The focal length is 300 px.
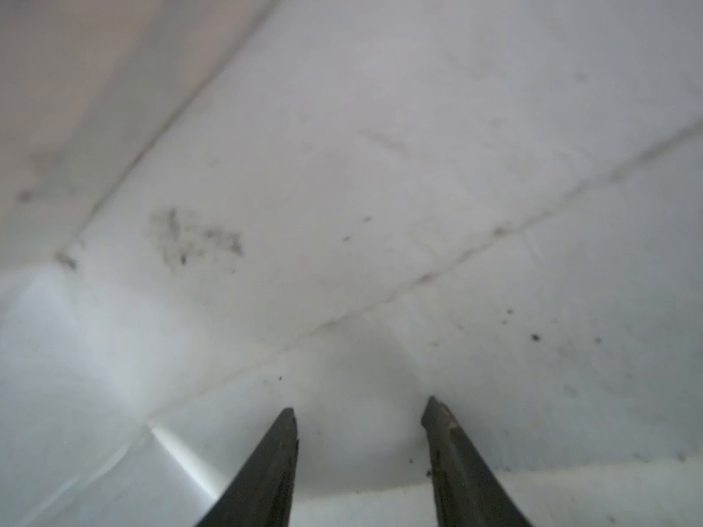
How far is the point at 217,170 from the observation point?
3.79 inches

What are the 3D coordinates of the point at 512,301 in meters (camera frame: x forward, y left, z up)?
(0.083, -0.045, -0.010)

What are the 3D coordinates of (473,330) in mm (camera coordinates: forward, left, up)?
(89, -37, -19)

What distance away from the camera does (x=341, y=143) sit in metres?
0.081

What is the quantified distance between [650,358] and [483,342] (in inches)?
1.58

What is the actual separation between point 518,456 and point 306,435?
0.077m

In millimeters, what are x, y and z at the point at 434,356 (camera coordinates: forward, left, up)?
(95, -27, -28)

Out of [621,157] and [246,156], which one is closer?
[621,157]

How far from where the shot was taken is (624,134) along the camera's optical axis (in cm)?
6.2

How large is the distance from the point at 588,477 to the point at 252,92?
0.147 meters

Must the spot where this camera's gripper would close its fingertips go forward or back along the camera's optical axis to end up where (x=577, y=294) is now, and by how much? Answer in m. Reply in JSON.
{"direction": "back", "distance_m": 0.019}

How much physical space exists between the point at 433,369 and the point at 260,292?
0.065 m

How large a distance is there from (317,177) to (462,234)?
0.044m

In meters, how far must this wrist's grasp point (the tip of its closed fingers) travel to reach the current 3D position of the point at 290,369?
0.033

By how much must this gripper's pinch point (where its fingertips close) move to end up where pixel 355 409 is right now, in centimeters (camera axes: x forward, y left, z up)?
(1.5, 0.0, -0.1)

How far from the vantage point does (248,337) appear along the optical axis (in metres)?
0.116

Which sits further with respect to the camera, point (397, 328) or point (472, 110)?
point (397, 328)

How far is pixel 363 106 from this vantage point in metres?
0.076

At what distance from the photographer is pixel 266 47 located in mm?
79

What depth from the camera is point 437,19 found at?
2.58 inches

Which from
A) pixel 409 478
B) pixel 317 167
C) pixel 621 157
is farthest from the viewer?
pixel 409 478

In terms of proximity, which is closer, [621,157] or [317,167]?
[621,157]

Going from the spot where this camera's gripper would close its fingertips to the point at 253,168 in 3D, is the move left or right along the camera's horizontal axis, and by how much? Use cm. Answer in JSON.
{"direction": "left", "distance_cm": 3.2}

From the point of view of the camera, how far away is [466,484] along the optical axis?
6.7 cm

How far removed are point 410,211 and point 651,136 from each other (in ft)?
0.172

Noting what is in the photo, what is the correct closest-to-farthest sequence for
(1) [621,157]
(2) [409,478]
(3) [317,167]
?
(1) [621,157], (3) [317,167], (2) [409,478]

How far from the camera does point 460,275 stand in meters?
0.085
